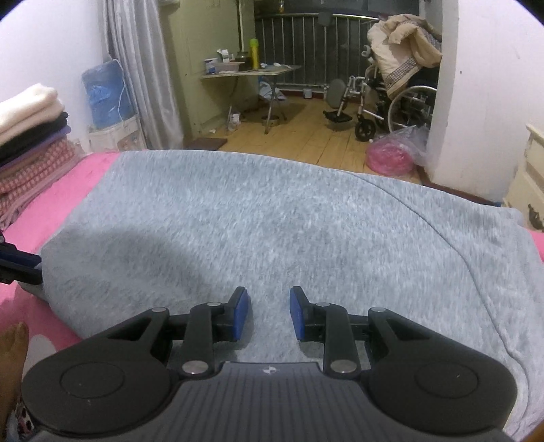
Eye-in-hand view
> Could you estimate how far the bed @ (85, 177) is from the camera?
Looks like 32.6 cm.
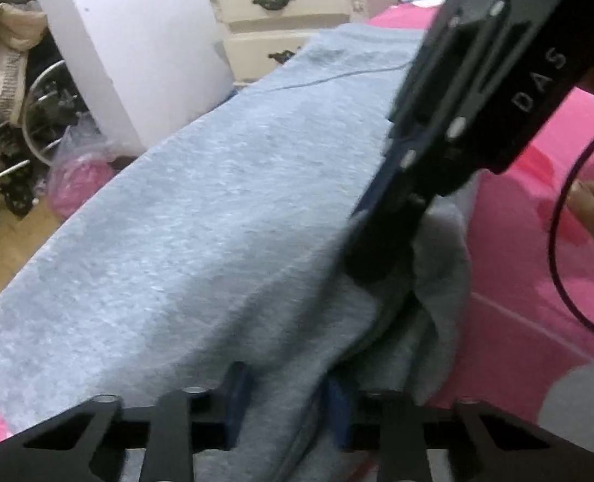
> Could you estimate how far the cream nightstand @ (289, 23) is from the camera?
Looks like 105.6 cm.
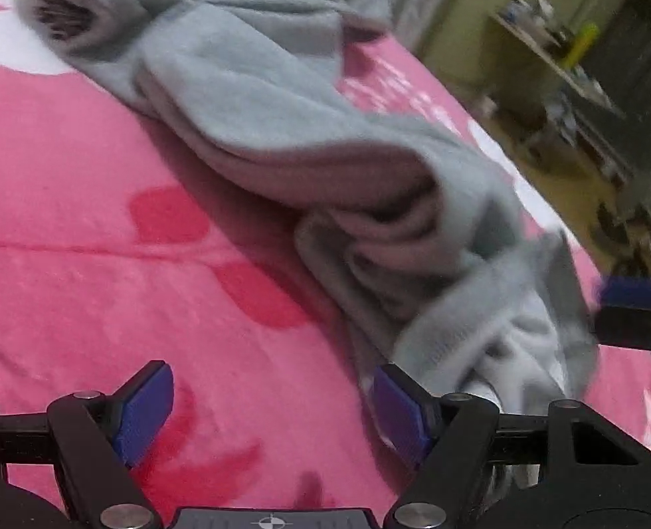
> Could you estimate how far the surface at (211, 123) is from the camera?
Looks like 25.0 cm.
